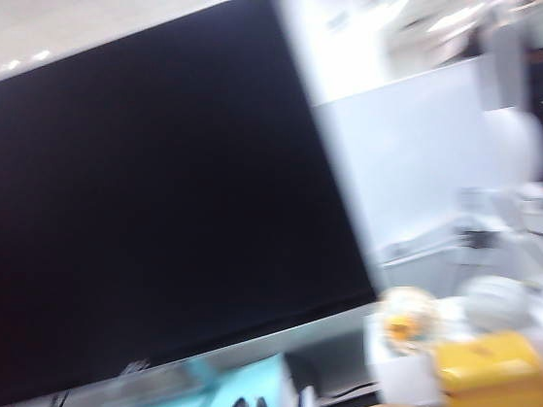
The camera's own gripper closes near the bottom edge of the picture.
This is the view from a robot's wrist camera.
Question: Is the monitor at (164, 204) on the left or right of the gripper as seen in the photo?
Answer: Left, that's it.

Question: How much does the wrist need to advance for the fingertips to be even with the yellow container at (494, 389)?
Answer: Approx. 7.3 in.

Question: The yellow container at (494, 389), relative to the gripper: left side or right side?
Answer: The yellow container at (494, 389)? right.

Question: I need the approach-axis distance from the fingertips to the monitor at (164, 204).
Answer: Approx. 11.9 in.

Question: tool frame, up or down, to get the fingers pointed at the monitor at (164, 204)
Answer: In the end effector's frame, pointing straight at the monitor at (164, 204) requires the gripper to move down.

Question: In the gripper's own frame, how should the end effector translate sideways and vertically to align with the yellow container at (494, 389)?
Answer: It's 6.7 in to the right and 8.7 in down in the gripper's frame.

